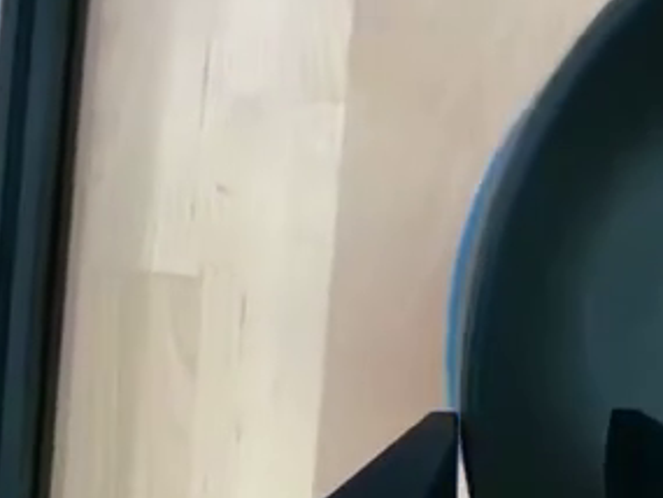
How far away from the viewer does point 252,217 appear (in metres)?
0.288

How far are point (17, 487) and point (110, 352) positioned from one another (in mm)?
57

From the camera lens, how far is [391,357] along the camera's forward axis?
0.271m

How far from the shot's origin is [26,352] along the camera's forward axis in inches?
11.37

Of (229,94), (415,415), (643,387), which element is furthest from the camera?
(229,94)

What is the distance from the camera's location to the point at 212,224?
0.956 ft

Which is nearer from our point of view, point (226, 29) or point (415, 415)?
point (415, 415)

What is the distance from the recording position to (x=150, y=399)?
290mm

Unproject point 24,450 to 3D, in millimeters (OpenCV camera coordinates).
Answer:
(-109, 73, 289)

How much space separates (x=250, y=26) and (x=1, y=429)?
0.171 m

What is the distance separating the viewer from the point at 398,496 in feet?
0.243

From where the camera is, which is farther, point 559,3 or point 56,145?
point 56,145

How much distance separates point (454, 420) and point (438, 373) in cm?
17.3

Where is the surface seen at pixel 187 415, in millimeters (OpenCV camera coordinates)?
(-52, 62, 286)

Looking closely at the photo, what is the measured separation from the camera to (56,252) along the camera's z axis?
0.979 feet

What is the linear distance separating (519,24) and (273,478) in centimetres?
18.8

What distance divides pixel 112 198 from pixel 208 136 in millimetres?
43

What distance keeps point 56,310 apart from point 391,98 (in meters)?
0.146

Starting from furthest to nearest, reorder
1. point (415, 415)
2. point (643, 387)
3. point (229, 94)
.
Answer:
point (229, 94)
point (415, 415)
point (643, 387)

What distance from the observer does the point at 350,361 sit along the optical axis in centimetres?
27.5

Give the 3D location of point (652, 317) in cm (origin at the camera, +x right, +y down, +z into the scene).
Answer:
(6.5, 1.4, 14.4)

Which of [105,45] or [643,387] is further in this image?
[105,45]

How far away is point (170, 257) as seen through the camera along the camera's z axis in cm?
29.4
